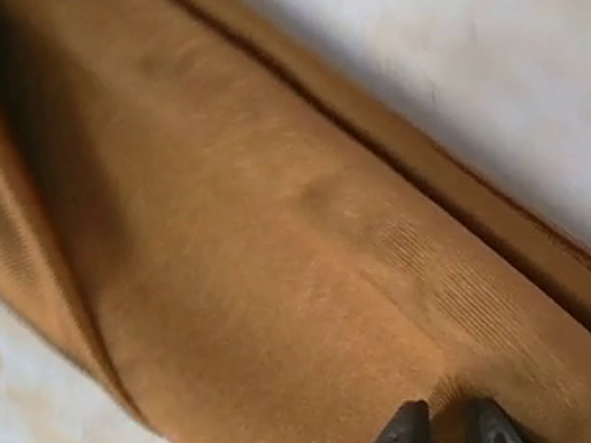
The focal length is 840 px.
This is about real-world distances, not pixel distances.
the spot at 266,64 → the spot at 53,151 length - 6 cm
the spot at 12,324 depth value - 21 cm
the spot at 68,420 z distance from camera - 21 cm
